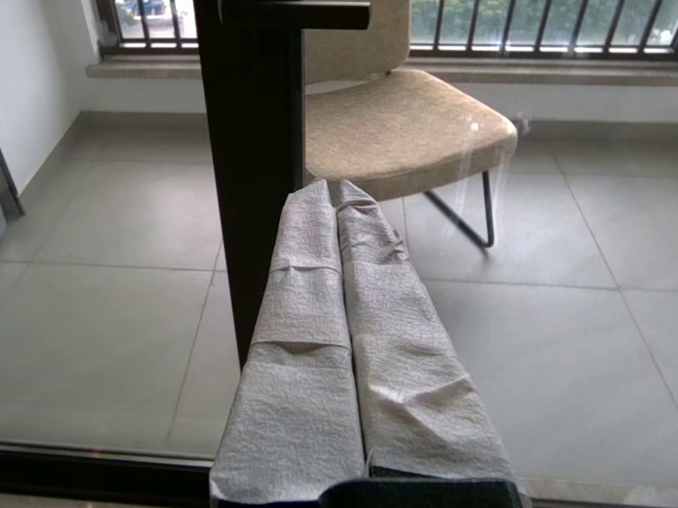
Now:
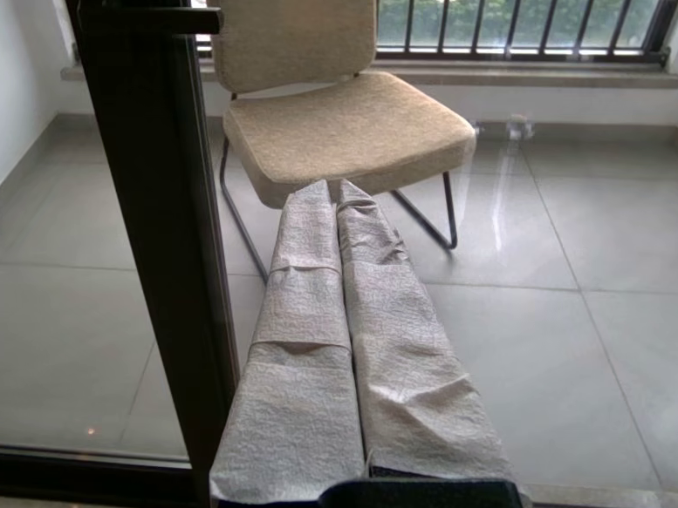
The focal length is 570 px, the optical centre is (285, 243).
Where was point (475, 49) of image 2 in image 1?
[504, 47]
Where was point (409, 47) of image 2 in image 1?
[438, 45]
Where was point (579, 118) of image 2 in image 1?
[608, 117]
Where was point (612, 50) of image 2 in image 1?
[642, 49]
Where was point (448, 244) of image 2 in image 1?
[484, 242]
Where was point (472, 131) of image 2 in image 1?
[514, 129]
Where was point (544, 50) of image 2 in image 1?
[573, 48]
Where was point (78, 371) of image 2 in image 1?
[119, 371]
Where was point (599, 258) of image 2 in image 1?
[636, 256]
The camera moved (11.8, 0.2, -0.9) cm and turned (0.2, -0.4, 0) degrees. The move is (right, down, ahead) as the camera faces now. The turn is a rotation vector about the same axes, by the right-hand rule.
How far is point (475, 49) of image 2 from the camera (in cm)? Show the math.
Match in image 1: (504, 47)
Lens distortion: small
Without the rotation = (504, 47) rotated by (-0.2, 0.4, 0) degrees = (508, 49)
Disparity in x = 508 - 475 = 33 px
Pixels from centre = 508 - 285 = 223 px
Depth = (focal length × move right - pixels from centre × move ahead) / disparity = (570 × 11.8 - 223 × (-0.9)) / 33 = (6726 - (-200.7)) / 33 = 6926.7 / 33 = 209.9 cm
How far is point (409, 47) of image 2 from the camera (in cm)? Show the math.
Match in image 1: (438, 45)
Lens distortion: small
Without the rotation = (438, 45) rotated by (-0.2, 0.4, 0) degrees = (442, 47)
Disparity in x = 442 - 409 = 33 px
Pixels from centre = 442 - 285 = 157 px
Depth = (focal length × move right - pixels from centre × move ahead) / disparity = (570 × 11.8 - 157 × (-0.9)) / 33 = (6726 - (-141.3)) / 33 = 6867.3 / 33 = 208.1 cm
